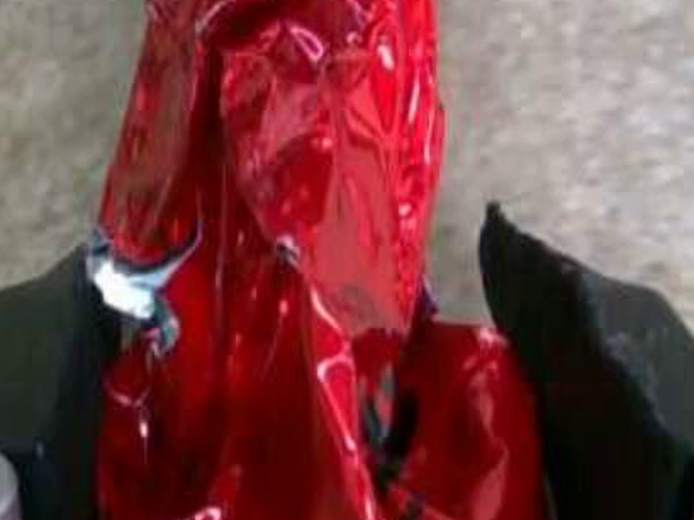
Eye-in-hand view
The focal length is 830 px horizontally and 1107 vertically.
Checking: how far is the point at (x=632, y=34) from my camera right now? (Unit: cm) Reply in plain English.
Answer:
In this image, the depth of the point at (x=632, y=34) is roughly 15 cm.
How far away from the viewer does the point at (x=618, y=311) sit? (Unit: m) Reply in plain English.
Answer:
From where the picture was taken, the point at (x=618, y=311) is about 0.10 m away.
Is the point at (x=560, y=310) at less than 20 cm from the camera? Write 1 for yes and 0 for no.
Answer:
1
